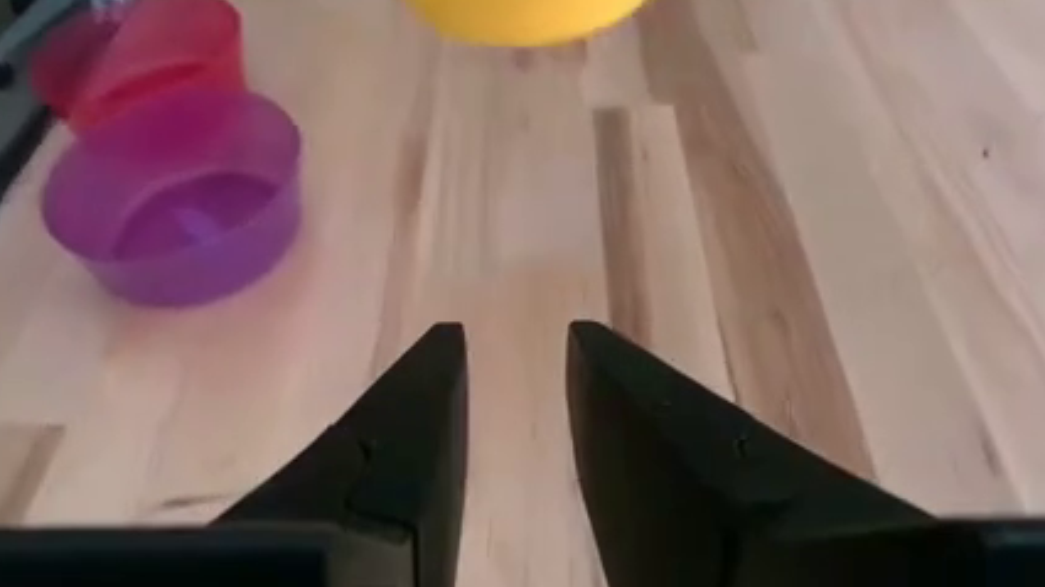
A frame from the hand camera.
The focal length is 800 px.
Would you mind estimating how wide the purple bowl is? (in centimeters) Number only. 11.8
